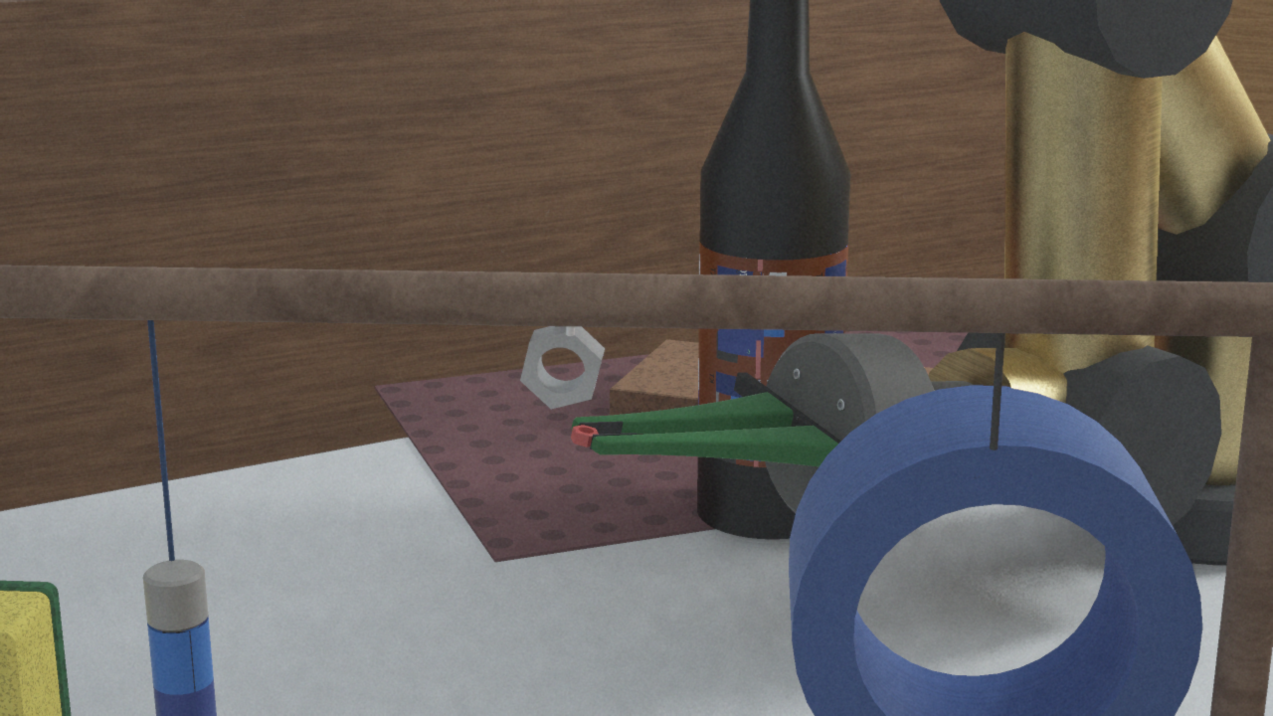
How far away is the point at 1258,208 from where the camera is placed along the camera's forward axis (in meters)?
0.838

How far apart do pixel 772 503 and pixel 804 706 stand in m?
0.173

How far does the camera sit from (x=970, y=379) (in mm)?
824

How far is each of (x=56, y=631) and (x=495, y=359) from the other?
0.970m

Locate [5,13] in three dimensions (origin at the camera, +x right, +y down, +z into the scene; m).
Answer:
(-0.436, -0.238, 1.235)

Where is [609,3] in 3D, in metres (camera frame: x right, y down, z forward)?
(-0.022, -0.289, 1.455)

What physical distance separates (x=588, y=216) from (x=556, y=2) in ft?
0.593

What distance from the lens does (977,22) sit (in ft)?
2.680

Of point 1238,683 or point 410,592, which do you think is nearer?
point 1238,683

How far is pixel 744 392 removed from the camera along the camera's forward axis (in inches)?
31.97

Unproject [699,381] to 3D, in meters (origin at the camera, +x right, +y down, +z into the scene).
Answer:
(0.033, 0.012, 0.936)

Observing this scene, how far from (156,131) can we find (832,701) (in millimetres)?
947

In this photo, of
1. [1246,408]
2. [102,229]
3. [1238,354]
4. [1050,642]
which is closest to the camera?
[1246,408]

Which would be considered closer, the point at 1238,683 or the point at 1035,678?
the point at 1238,683

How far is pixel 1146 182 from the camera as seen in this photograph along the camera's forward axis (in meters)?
0.804

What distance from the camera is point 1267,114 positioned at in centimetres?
417.8

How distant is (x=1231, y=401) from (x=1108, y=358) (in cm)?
11.7

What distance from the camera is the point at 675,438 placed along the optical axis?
0.728 m

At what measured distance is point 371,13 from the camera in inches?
53.58

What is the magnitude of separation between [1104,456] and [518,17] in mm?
1012

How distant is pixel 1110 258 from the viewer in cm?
80.5

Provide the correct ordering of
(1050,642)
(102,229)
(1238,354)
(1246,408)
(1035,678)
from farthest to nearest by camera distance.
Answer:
(102,229) → (1238,354) → (1050,642) → (1035,678) → (1246,408)

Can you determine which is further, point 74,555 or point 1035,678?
point 74,555
